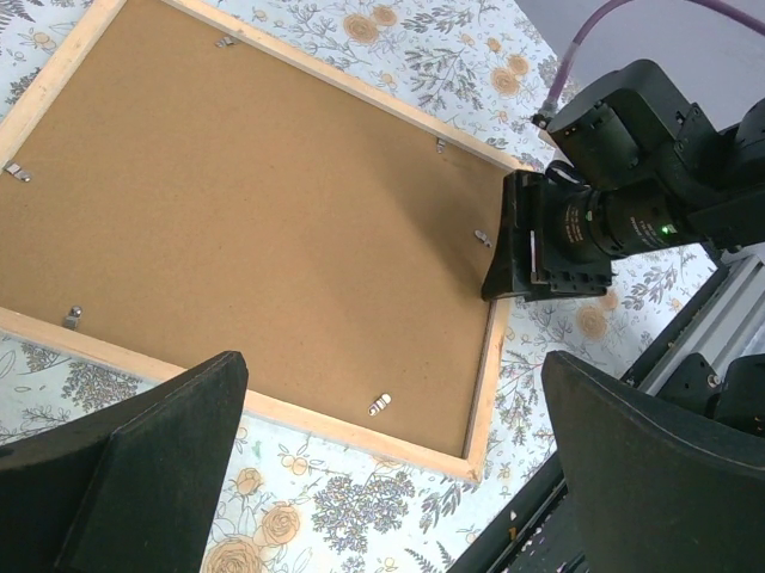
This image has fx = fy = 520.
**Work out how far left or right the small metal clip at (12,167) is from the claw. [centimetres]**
left: 29.4

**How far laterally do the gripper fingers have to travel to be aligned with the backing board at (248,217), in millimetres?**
left: 132

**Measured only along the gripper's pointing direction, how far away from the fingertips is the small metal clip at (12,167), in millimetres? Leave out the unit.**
236

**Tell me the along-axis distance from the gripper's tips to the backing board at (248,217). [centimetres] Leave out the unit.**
25.0

